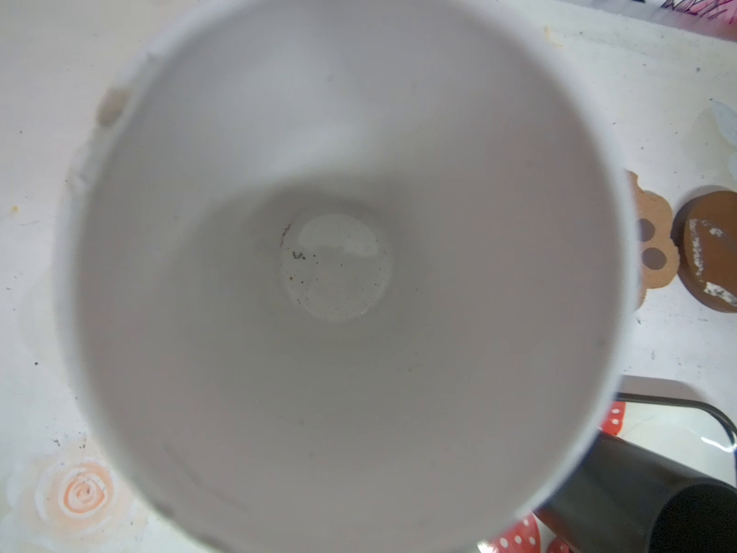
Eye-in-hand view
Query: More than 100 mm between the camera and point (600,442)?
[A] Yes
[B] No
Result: A
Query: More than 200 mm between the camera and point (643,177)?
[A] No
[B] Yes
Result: B
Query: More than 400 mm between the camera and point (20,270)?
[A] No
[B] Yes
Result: A
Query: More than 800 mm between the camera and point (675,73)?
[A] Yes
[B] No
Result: B
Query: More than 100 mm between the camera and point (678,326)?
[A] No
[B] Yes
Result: B
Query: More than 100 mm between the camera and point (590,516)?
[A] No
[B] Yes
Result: B
